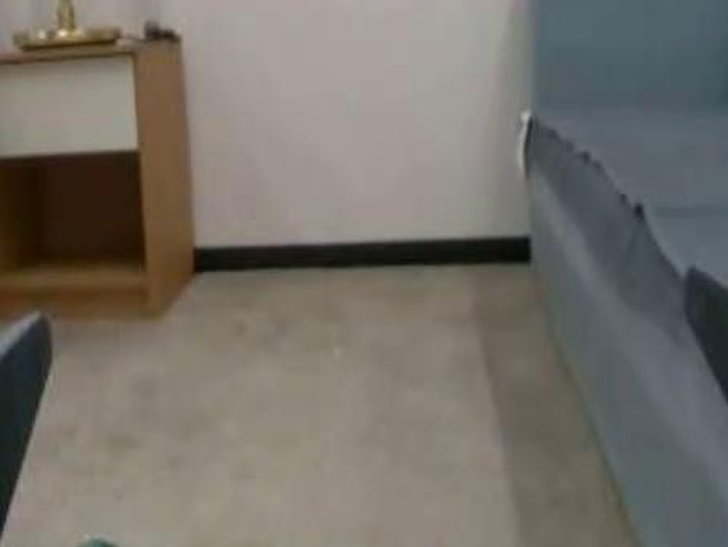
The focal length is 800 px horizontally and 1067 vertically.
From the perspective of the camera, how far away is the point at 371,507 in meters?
0.992

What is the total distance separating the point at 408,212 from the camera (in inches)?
75.90

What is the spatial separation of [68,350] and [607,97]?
3.766 ft

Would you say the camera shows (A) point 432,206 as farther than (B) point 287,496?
Yes

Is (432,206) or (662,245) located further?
(432,206)

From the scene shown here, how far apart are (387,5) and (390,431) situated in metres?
0.925

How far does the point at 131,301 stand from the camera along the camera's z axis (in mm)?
1675

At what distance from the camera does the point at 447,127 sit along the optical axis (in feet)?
6.186

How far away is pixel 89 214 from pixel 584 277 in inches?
53.06

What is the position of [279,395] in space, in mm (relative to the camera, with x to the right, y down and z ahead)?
(-141, 148, 1297)

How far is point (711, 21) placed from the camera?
5.313 ft

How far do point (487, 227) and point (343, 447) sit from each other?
0.894 m

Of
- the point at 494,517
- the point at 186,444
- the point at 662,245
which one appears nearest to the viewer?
the point at 662,245

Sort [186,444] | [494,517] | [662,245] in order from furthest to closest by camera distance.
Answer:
[186,444] > [494,517] > [662,245]

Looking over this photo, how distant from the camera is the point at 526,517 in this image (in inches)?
37.89

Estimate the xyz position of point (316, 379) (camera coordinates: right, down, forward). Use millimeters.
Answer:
(-84, 134, 1360)

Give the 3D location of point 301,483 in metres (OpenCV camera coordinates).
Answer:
(-0.084, 0.206, 1.052)

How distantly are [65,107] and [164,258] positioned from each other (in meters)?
0.324

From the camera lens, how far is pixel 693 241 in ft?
2.134

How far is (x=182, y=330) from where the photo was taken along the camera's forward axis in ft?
5.270

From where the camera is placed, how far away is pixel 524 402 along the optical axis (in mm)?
1243

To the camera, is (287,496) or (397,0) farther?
(397,0)

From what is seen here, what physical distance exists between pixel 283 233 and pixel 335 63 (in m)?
0.336
